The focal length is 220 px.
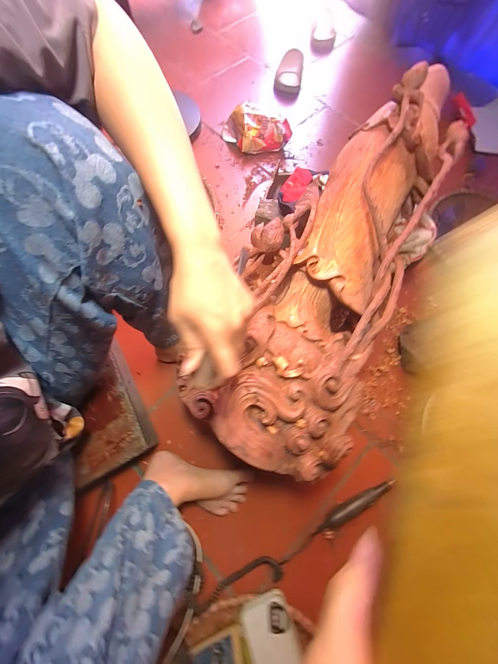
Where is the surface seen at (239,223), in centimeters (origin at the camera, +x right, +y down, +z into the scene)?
(-2.9, -32.5, 67.5)

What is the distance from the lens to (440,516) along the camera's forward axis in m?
0.07

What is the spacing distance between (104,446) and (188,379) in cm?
23.1

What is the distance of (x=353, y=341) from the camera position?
31.8 cm

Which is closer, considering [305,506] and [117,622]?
[117,622]

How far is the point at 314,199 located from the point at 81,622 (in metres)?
0.61

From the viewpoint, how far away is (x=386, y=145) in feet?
1.10

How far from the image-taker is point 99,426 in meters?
0.44

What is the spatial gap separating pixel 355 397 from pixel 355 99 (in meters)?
1.17

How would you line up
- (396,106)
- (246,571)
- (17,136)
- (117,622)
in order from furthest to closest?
(246,571)
(396,106)
(117,622)
(17,136)

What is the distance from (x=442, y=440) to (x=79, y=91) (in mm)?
320

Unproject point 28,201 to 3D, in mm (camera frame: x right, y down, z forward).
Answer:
(-162, -96, 165)

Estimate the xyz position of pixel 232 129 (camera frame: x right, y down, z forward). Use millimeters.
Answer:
(-54, -678, 753)

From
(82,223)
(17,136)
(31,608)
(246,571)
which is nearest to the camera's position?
(17,136)

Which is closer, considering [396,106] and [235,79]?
[396,106]

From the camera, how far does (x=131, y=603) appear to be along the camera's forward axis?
268 millimetres

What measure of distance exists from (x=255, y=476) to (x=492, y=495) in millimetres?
478

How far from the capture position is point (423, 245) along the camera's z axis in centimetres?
45.0

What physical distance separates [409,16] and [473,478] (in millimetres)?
1494

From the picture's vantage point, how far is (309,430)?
1.016 feet

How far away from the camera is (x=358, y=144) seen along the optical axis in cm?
38.4

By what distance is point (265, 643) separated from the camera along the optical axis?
0.38 m
